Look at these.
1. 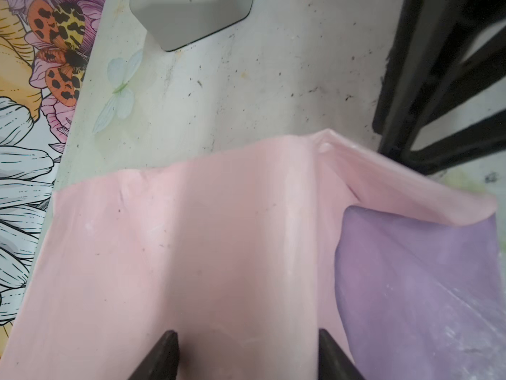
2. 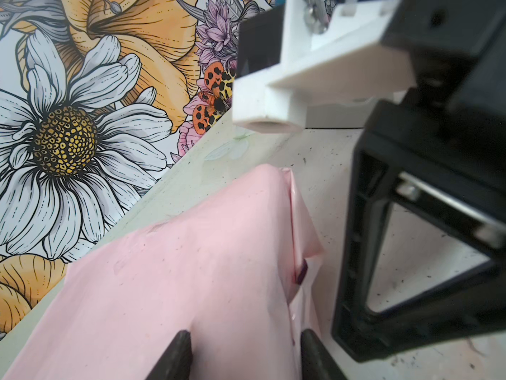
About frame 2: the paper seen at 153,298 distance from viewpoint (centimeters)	12.7
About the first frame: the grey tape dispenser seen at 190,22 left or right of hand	left
